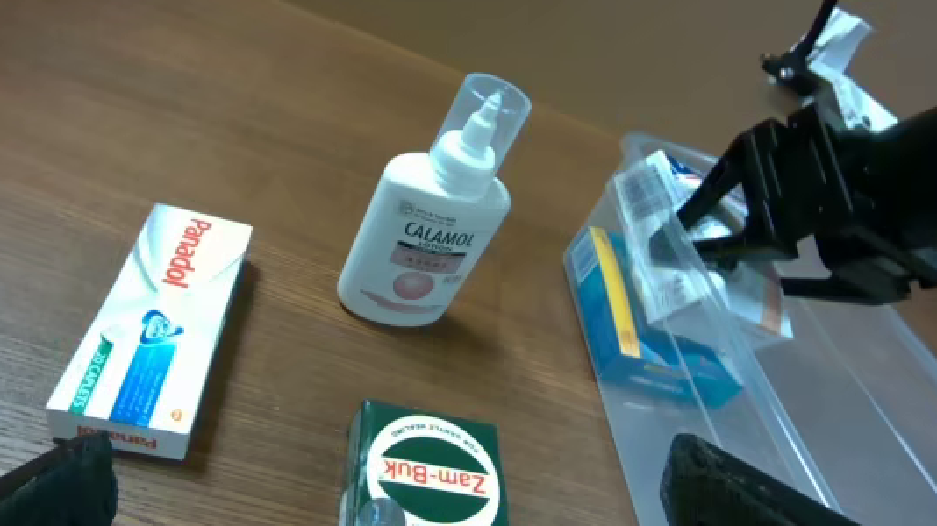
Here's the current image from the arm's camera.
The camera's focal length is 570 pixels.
Checking the small white bottle against the white Panadol box near x=132, y=383, the farther from the camera turns out to be the small white bottle.
To grasp the small white bottle, the gripper must open about 60 mm.
Measured in 3D, the distance from the white Panadol box near x=132, y=383 to the small white bottle near x=439, y=206 is 143 mm.
In camera coordinates, the small dark green Zam-Buk box near x=423, y=498 has a depth of 220 mm.
